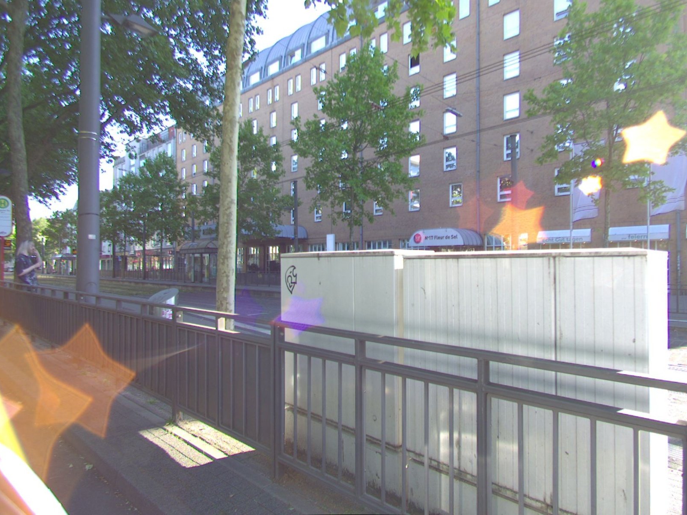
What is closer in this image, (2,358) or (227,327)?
(2,358)

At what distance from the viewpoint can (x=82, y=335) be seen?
18.7 ft

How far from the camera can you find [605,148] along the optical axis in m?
12.7

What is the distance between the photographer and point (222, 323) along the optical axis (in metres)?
10.4

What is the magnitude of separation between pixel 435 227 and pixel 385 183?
15114mm

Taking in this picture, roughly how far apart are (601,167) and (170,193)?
35.7 meters

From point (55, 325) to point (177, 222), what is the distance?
1490 inches

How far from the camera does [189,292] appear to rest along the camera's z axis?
28.1 m

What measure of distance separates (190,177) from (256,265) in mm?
20927

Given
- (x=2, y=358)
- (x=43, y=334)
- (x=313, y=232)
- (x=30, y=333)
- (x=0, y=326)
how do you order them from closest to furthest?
(x=2, y=358)
(x=43, y=334)
(x=30, y=333)
(x=0, y=326)
(x=313, y=232)

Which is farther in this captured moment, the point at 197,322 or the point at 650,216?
the point at 650,216

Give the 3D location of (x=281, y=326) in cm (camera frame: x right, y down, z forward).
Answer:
(-169, 182, 1166)

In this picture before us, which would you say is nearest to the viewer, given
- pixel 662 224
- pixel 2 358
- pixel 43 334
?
pixel 2 358

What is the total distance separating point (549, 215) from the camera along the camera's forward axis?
89.0ft

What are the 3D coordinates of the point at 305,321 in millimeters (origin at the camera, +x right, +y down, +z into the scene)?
(-1091, 1799, 12387)

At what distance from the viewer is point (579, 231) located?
84.6 feet

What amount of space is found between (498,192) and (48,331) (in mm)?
28298

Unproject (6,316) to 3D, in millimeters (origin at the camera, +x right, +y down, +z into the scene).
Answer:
(-7204, 1234, 9382)

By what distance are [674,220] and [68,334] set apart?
2740 centimetres

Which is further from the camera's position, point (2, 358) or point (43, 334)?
point (43, 334)

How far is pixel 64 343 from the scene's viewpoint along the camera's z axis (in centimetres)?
618

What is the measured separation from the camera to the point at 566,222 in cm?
2643

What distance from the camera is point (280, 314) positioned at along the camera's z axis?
14432mm
